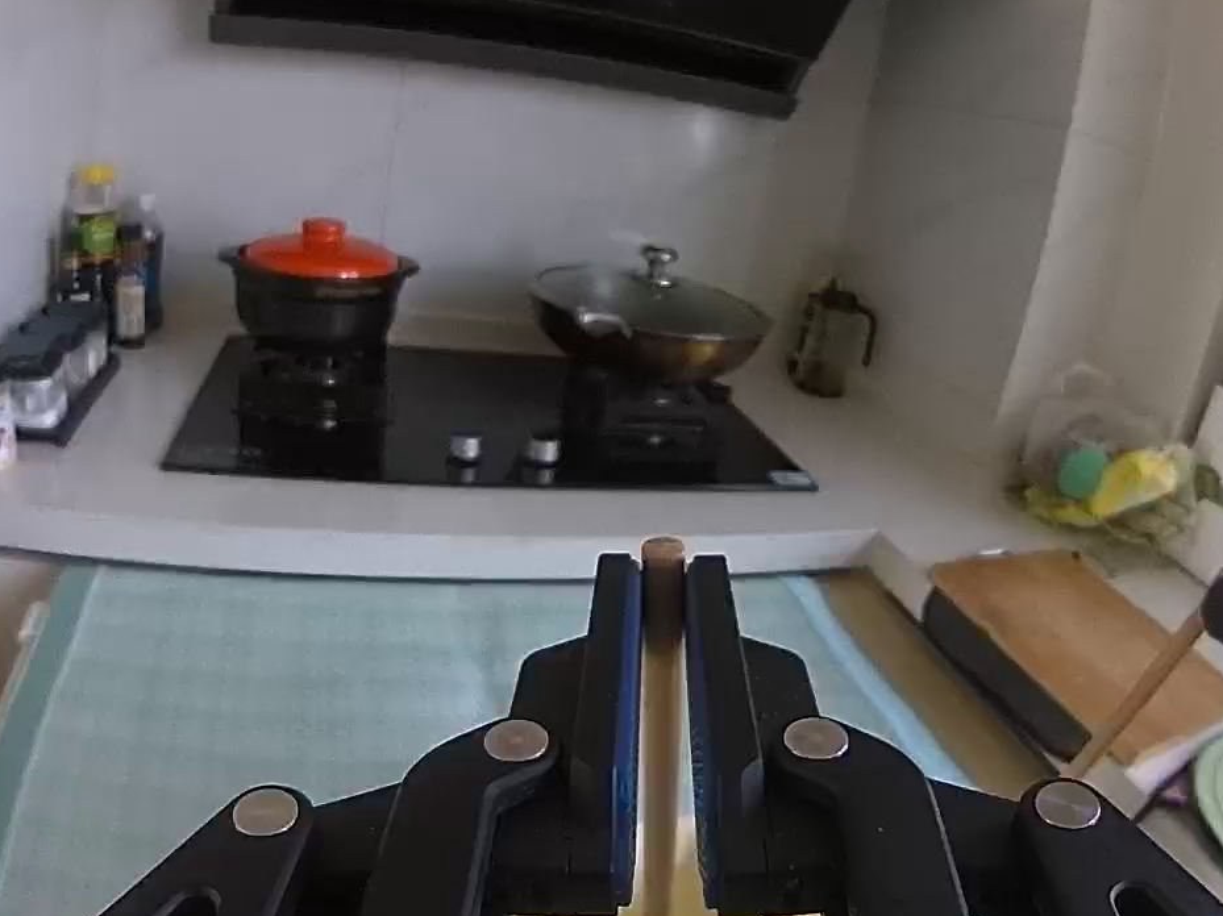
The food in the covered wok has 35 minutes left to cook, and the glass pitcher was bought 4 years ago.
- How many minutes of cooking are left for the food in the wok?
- The food in the wok has 35 minutes left to cook.
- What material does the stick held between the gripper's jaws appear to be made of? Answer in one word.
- Wood
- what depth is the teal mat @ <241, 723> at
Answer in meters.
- 0.514 meters
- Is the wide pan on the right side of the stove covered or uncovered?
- Covered with a lid
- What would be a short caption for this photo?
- Robot gripper facing a kitchen stove
